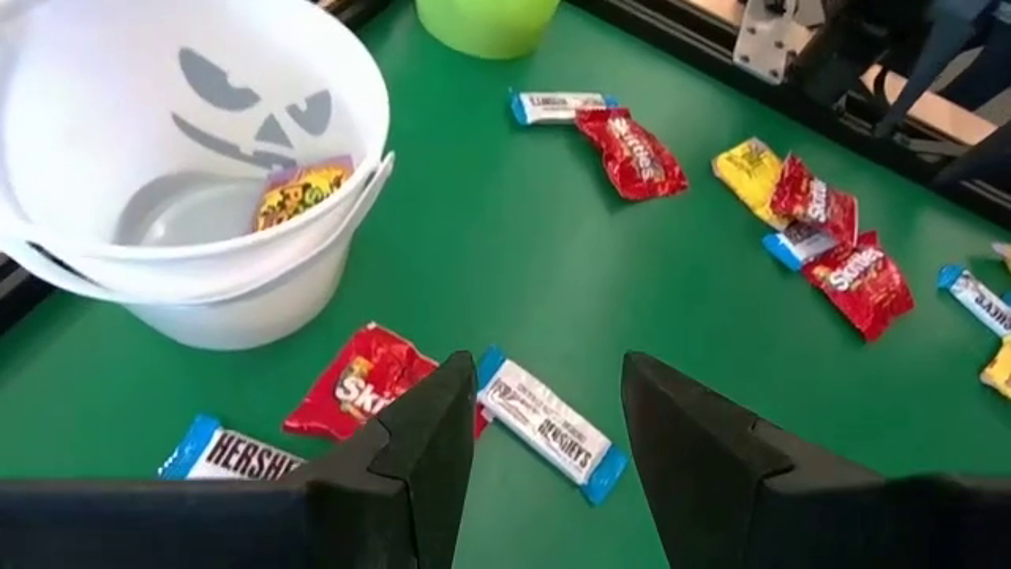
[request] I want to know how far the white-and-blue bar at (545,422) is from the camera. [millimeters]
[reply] 270
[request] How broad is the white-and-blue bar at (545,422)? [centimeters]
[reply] 3.1
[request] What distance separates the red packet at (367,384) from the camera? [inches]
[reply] 10.1
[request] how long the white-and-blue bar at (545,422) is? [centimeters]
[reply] 9.3
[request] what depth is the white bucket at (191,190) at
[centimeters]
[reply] 28.7
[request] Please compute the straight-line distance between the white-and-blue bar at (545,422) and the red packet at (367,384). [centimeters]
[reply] 9.4
